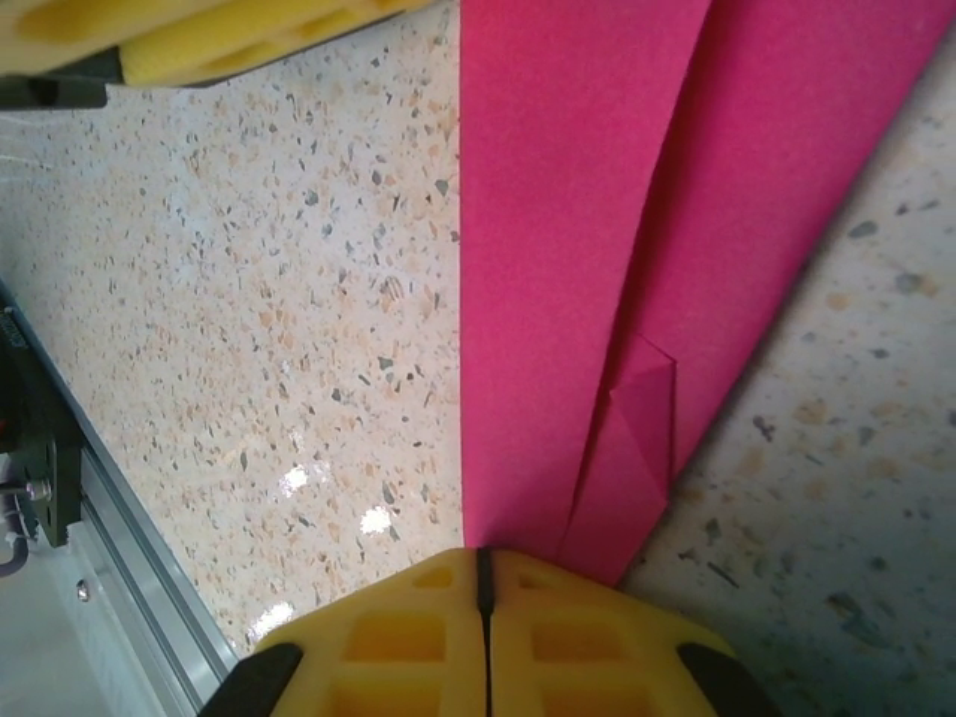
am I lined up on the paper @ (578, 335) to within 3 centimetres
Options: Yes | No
No
